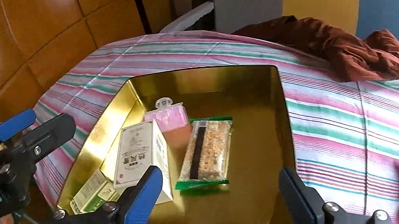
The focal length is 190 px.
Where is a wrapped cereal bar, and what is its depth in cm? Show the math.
Location: (207, 153)
Edges: (185, 153), (229, 156)
Size in the image = sqrt((229 - 185)^2 + (156 - 153)^2) = 44 px
Actual size: about 5.4 cm
Depth = focal length * actual size / size in the image = 190 * 5.4 / 44 = 23.3 cm
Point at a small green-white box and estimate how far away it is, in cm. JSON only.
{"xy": [93, 193], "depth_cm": 18.6}
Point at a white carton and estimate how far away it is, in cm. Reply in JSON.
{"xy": [141, 156], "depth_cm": 19.3}
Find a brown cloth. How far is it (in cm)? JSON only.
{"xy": [357, 48], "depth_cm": 30.1}
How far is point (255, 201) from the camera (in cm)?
19.7
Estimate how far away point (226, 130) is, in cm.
25.4
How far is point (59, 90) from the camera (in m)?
0.507
